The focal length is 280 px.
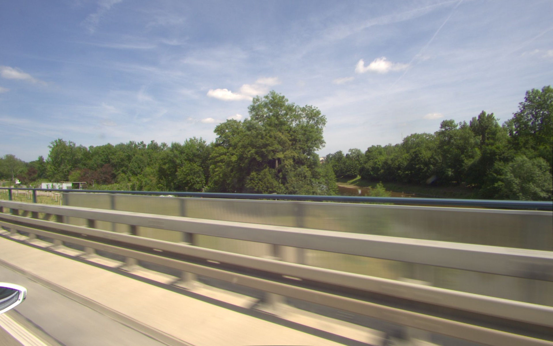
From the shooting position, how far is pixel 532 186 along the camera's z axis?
58.4 m

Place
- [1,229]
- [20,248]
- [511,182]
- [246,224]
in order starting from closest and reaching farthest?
[246,224]
[20,248]
[1,229]
[511,182]

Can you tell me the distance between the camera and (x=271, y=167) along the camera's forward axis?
53635 millimetres

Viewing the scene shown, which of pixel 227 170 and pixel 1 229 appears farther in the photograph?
pixel 227 170

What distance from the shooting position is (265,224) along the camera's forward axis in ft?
13.9

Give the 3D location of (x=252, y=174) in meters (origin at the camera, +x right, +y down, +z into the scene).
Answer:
(-3.76, -0.51, 44.04)

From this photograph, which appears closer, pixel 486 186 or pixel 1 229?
pixel 1 229

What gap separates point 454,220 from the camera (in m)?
2.86

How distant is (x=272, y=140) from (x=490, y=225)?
42169 mm

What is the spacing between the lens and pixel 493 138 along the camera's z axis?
7825cm

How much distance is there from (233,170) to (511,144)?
245 ft

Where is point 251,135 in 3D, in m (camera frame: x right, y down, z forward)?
(-4.20, -6.61, 45.77)

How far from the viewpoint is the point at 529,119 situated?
76531 millimetres

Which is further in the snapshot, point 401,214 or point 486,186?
point 486,186

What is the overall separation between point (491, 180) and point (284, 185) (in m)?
61.4

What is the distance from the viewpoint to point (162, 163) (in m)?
77.2

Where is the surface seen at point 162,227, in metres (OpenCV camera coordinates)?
(-1.55, 0.64, 3.83)

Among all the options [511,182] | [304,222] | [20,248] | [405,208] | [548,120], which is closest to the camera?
[405,208]

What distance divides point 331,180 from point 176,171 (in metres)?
42.8

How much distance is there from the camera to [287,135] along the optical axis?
47.8 m

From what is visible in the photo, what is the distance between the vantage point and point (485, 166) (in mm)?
79792

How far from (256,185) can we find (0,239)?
38465mm

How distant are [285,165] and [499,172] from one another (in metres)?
61.2
